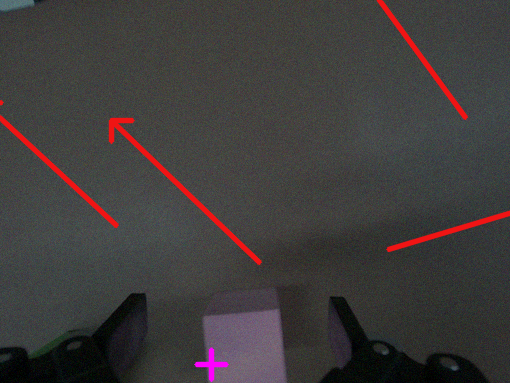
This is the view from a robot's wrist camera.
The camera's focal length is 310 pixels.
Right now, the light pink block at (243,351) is 9.1 cm from the gripper tips.
